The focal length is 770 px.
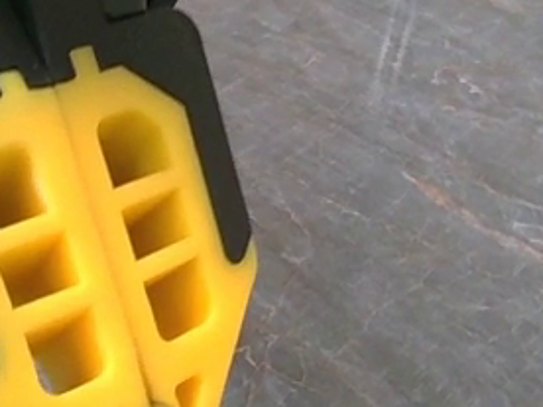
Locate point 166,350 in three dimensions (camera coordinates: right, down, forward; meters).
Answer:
(-0.015, 0.021, 0.111)

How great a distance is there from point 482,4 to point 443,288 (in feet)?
1.093

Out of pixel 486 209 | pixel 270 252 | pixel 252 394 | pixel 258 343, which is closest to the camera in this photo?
pixel 252 394

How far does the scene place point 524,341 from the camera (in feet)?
1.241

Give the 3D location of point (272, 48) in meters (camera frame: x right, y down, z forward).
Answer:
(-0.001, -0.112, 0.570)

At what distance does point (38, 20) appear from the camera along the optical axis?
3.99 inches

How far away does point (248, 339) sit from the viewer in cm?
35.7

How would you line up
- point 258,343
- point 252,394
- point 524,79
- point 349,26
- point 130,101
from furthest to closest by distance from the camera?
1. point 349,26
2. point 524,79
3. point 258,343
4. point 252,394
5. point 130,101

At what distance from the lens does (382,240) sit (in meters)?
0.421

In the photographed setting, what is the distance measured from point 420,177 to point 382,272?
8.6 centimetres

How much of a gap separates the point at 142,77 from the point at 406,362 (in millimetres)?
275

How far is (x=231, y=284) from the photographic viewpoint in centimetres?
11.9

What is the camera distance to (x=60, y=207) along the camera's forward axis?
10.1 centimetres

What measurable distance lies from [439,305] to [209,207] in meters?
0.290

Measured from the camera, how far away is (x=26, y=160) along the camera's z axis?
10.0cm

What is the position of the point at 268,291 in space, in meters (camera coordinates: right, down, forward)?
(-0.002, 0.044, 0.383)

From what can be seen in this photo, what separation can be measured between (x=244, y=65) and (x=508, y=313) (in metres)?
0.253

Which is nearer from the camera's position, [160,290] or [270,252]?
[160,290]

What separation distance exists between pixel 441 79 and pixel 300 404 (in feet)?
0.975

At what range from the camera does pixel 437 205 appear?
0.448 metres

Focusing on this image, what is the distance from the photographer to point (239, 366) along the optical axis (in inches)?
13.57

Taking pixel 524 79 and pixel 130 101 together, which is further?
pixel 524 79
